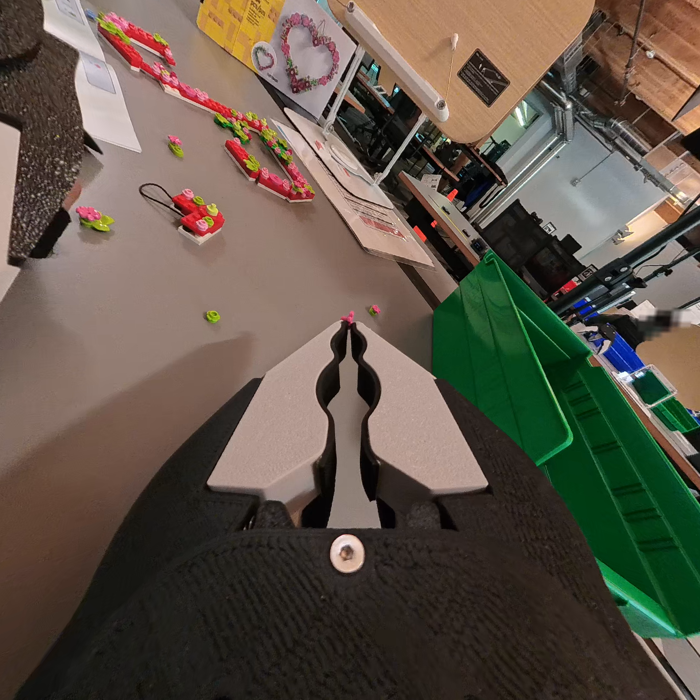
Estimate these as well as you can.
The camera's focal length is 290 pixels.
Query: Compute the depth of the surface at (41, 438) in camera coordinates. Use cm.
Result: 10.7 cm
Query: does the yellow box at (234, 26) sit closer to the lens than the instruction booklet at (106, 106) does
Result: no
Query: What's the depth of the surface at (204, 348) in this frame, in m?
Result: 0.167 m
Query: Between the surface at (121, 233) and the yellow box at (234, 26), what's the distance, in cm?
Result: 56.9 cm
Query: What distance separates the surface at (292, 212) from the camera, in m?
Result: 0.322 m
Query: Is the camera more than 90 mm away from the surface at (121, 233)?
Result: yes
